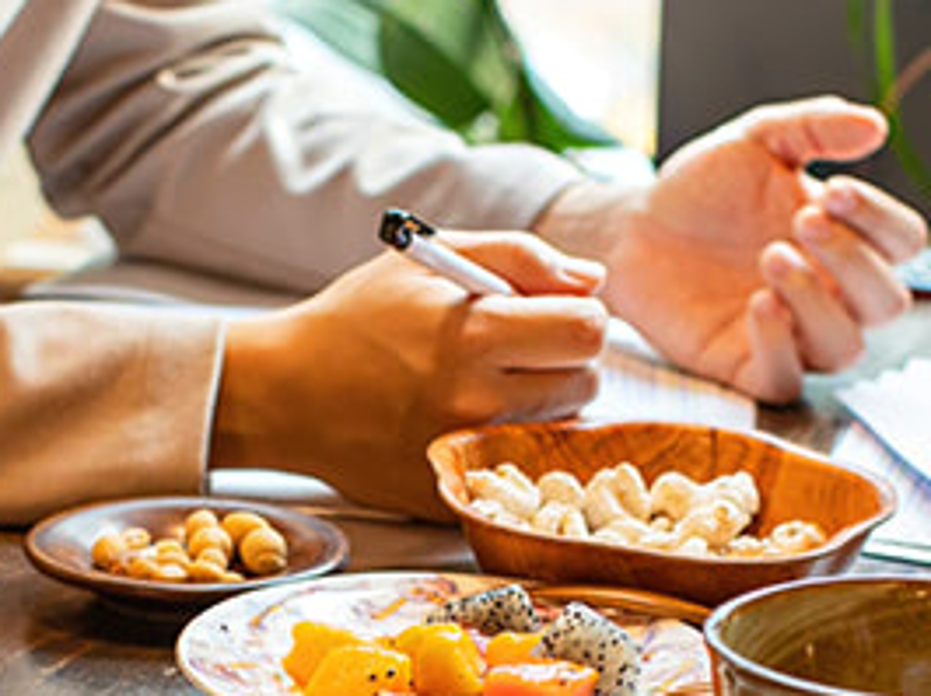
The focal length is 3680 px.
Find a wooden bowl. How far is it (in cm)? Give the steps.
Position in the image: (656, 456)
Opposite edges: (439, 491), (887, 515)
Span in the image = sqrt((887 - 439)**2 + (515 - 491)**2) = 449 px
True span ~ 16.2 cm
Distance from the camera = focal length * true span / span in the image = 3680 * 16.2 / 449 = 132.8 cm
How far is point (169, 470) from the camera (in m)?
1.375
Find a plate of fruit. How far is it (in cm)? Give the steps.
Position in the image: (456, 655)
Opposite edges: (176, 641), (708, 676)
Span in the image = sqrt((708 - 176)**2 + (676 - 641)**2) = 533 px
True span ~ 16.9 cm
Distance from the camera = focal length * true span / span in the image = 3680 * 16.9 / 533 = 116.7 cm
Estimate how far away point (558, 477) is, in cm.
132.8
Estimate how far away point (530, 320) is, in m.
1.380
